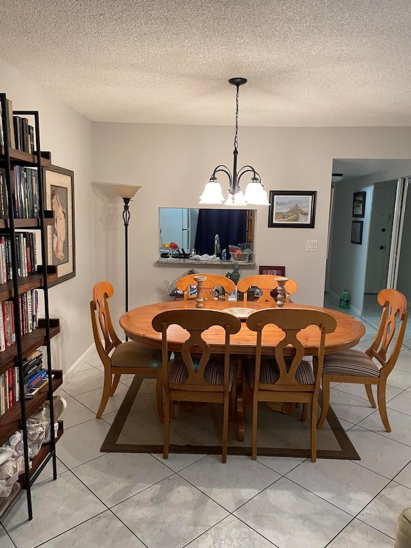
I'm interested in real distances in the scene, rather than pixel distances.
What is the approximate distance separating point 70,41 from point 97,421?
236 centimetres

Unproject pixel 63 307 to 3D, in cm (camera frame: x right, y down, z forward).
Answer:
(-118, 28, 327)

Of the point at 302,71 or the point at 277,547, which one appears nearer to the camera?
the point at 277,547

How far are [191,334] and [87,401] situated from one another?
1.39 metres

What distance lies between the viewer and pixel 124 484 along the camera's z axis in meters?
2.15

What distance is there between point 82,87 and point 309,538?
10.0 feet

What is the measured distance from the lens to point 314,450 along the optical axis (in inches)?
93.2

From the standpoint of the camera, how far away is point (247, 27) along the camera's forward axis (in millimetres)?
1816

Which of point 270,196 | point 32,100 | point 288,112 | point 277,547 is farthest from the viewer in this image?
point 270,196

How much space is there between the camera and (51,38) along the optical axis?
2004 mm

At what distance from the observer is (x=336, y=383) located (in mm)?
3480

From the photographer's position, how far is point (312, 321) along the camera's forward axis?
217 centimetres

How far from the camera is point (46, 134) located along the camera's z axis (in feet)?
9.54

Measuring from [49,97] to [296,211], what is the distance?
2.48 m

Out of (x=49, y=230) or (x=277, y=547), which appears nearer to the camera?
(x=277, y=547)

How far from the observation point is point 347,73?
2.38m

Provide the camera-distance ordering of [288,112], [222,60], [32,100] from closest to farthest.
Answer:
[222,60], [32,100], [288,112]

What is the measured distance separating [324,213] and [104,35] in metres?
2.78

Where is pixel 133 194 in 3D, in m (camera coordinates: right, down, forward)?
(-0.69, -0.76, 3.75)

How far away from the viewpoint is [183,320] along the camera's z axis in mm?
2137

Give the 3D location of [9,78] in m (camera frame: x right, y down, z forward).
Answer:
(-1.18, -1.18, 2.37)

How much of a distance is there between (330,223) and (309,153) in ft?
10.5
